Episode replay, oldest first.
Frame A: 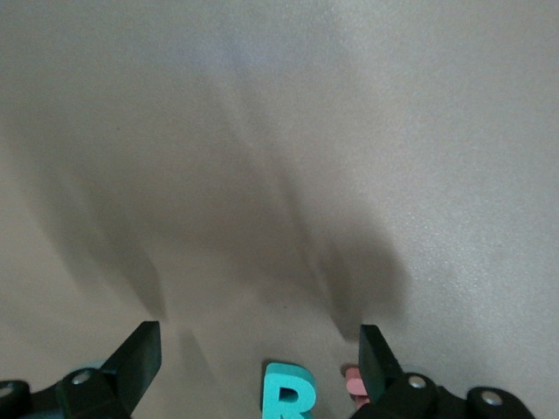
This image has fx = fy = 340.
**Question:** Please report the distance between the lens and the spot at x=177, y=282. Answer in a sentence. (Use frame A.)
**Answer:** The depth at the spot at x=177, y=282 is 163 mm.

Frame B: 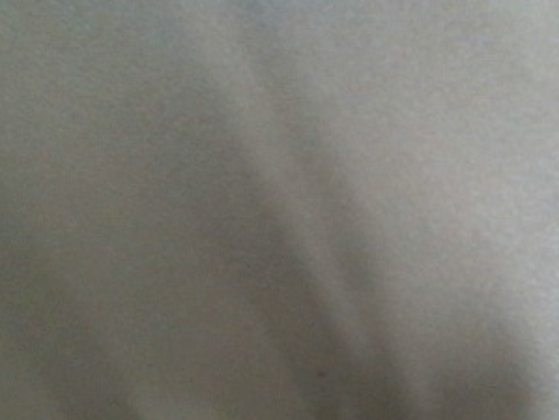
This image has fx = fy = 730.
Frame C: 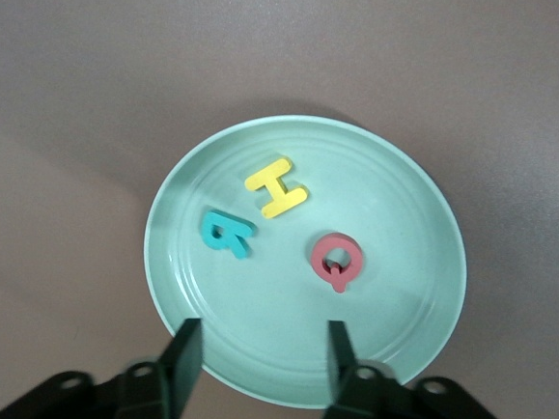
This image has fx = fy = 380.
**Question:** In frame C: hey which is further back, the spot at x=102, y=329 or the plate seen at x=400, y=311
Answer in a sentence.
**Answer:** When the spot at x=102, y=329 and the plate seen at x=400, y=311 are compared by camera distance, the farther is the spot at x=102, y=329.

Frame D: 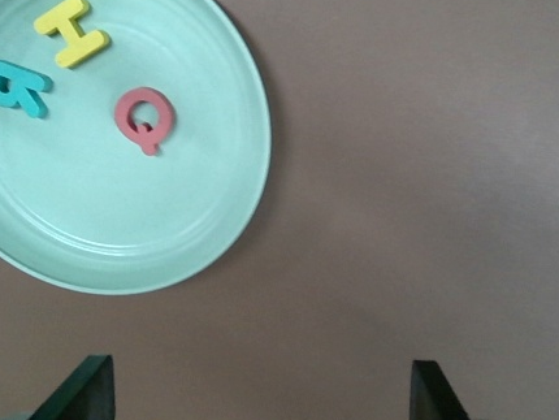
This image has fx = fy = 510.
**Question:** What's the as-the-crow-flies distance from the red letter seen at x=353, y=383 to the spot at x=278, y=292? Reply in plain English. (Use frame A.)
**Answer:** Straight-line distance, the red letter seen at x=353, y=383 to the spot at x=278, y=292: 55 mm.

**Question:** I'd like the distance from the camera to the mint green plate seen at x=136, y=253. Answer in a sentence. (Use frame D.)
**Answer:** The distance from the camera to the mint green plate seen at x=136, y=253 is 320 mm.

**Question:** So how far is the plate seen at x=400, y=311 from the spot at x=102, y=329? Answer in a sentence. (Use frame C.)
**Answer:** The real-world distance between the plate seen at x=400, y=311 and the spot at x=102, y=329 is approximately 236 mm.

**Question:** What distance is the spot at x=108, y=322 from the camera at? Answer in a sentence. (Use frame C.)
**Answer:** The estimated depth of the spot at x=108, y=322 from the camera is 305 mm.

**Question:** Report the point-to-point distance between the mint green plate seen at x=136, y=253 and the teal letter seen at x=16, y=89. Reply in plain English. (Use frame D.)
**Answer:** Straight-line distance, the mint green plate seen at x=136, y=253 to the teal letter seen at x=16, y=89: 118 mm.

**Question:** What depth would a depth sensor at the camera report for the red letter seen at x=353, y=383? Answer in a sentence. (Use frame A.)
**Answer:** The estimated depth of the red letter seen at x=353, y=383 from the camera is 157 mm.

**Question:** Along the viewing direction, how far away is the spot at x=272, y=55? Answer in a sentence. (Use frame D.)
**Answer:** As far as I can tell, the spot at x=272, y=55 is 287 mm from the camera.

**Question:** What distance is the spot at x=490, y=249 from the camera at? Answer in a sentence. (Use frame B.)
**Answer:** The camera is separated from the spot at x=490, y=249 by 134 mm.

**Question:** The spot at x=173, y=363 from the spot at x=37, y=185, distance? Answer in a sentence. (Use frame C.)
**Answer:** From the spot at x=173, y=363 to the spot at x=37, y=185 it is 220 mm.

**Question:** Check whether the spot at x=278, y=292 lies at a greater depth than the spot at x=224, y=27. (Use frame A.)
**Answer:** Yes

